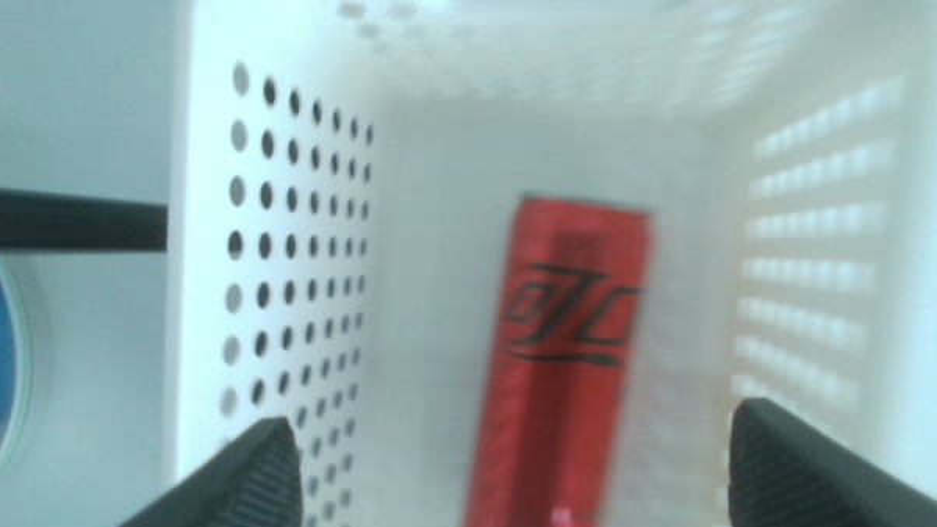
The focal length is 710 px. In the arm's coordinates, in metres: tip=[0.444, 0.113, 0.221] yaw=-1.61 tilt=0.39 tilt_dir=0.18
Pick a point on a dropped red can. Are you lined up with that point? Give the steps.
Dropped red can: pixel (565, 397)
Going straight down, the gripper lands at: (545, 386)
Offset right in the image ≈ 0.006 m
Offset up in the image ≈ -0.004 m
Image right, in the arm's axes = (cos(yaw), sin(yaw)) = (cos(-1.61), sin(-1.61)) = (-0.039, -0.999)
Image up, in the arm's axes = (-sin(yaw), cos(yaw)) = (0.999, -0.039)
Move = offset right × image right + offset up × image up = 0.006 × (-0.039, -0.999) + (-0.004) × (0.999, -0.039) = (-0.004, -0.006) m
New position = tip + move = (0.444, 0.113) + (-0.004, -0.006) = (0.440, 0.107) m
Length of the move = √((-0.004)² + (-0.006)²) = 0.007 m
Lined up (within 0.02 m)? 0.007 < 0.02, so yes
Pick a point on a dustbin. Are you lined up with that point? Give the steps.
Dustbin: pixel (266, 315)
Going straight down, the gripper lands at: (545, 386)
Offset right in the image ≈ -0.079 m
Offset up in the image ≈ 0.026 m
Image right, in the arm's axes = (cos(yaw), sin(yaw)) = (cos(-1.61), sin(-1.61)) = (-0.039, -0.999)
Image up, in the arm's axes = (-sin(yaw), cos(yaw)) = (0.999, -0.039)
Move = offset right × image right + offset up × image up = -0.079 × (-0.039, -0.999) + 0.026 × (0.999, -0.039) = (0.029, 0.078) m
New position = tip + move = (0.444, 0.113) + (0.029, 0.078) = (0.473, 0.191) m
Length of the move = √(0.029² + 0.078²) = 0.083 m
Lined up (within 0.02 m)? 0.083 ≥ 0.02, so no
